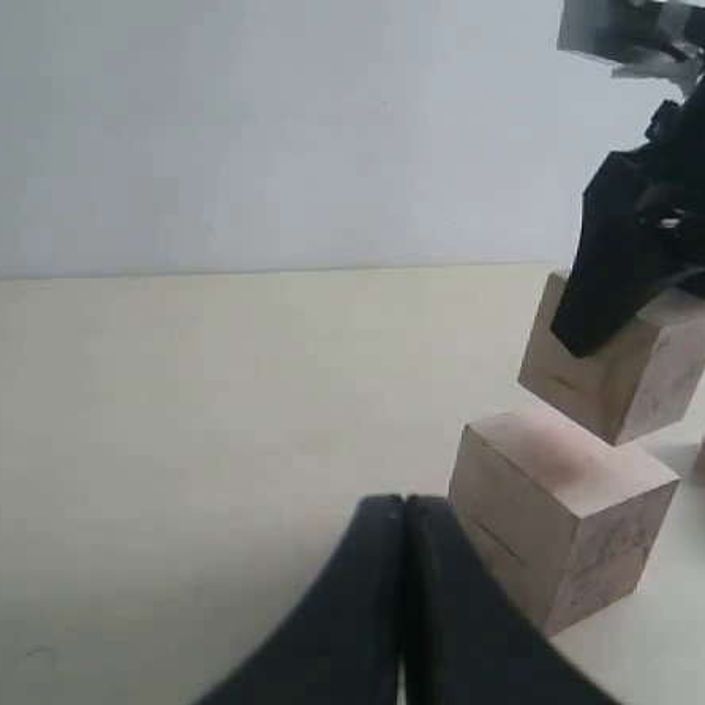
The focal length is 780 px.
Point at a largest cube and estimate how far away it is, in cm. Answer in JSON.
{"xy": [561, 509], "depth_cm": 35.4}
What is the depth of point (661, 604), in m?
0.42
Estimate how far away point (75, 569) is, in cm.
38.0
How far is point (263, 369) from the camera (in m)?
0.58
